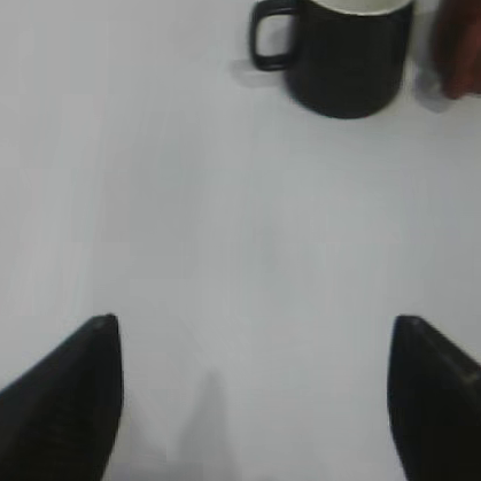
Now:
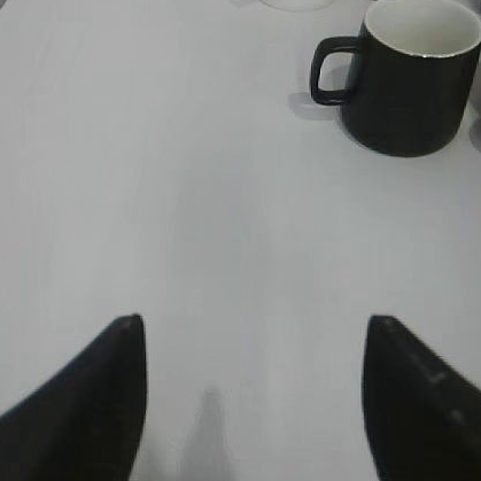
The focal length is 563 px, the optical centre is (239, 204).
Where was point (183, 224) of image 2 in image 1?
[131, 210]
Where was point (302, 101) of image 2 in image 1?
[243, 68]
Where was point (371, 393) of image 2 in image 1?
on the gripper
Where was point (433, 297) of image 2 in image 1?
[388, 259]
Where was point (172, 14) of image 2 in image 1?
out of view
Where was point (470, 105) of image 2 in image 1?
[410, 60]
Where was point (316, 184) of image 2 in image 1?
[264, 155]
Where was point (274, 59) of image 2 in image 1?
[210, 26]
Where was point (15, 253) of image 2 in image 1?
out of view
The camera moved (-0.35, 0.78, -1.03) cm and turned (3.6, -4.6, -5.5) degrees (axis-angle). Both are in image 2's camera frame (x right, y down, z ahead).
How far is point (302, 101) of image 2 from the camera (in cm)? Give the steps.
Match in image 1: (243, 68)
Lens distortion: small
With the camera's turn undone = (243, 68) rotated by (-3.6, 4.6, 5.5) degrees = (299, 108)
Parallax in y = 108 - 101 = 7 px, too small to triangulate
Depth ≈ 46.4 cm
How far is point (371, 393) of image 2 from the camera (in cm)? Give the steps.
Match in image 1: it moves with the camera, so can't triangulate
Depth ≈ 11.1 cm
